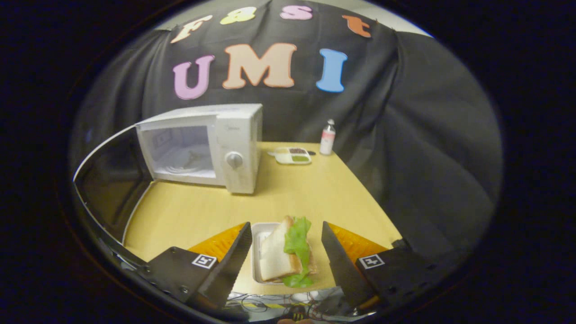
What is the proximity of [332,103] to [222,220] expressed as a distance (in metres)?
0.801

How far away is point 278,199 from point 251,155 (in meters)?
0.175

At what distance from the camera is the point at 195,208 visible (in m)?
0.345

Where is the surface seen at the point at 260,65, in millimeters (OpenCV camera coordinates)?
(-143, -577, 570)

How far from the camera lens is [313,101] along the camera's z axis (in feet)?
2.338

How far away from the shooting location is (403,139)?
63.6cm

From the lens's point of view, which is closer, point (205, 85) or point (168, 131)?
point (168, 131)

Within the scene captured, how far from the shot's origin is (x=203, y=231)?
285 millimetres

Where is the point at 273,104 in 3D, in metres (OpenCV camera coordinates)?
(-0.081, -0.364, 0.708)

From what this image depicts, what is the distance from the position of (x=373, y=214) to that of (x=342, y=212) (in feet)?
0.367

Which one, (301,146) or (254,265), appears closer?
(254,265)

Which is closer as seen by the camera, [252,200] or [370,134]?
[252,200]

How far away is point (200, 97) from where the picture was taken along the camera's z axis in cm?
62.0

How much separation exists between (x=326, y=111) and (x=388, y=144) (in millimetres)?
465

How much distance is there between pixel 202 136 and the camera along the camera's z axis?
0.553 meters

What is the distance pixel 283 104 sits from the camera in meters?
0.710

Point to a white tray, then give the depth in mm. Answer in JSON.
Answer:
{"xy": [257, 234], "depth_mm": 303}

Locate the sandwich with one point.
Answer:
(285,249)

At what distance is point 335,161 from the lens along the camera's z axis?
2.263ft
